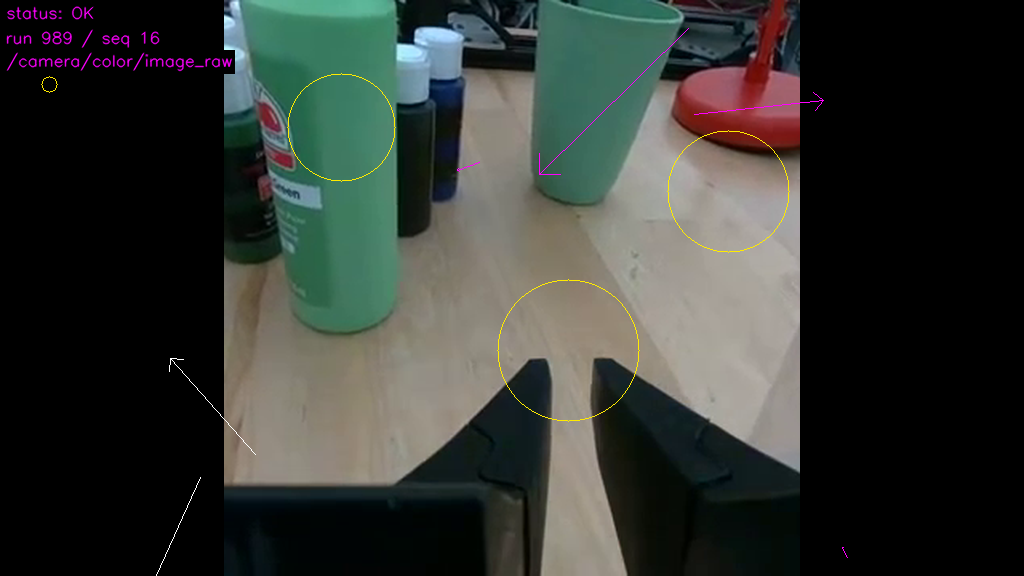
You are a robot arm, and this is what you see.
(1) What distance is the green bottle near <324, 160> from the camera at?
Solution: 0.183 meters.
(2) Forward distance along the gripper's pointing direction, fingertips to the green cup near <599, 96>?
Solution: 0.225 meters.
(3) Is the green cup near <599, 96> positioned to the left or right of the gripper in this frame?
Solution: Right.
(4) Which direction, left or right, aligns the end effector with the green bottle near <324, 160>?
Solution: Left.
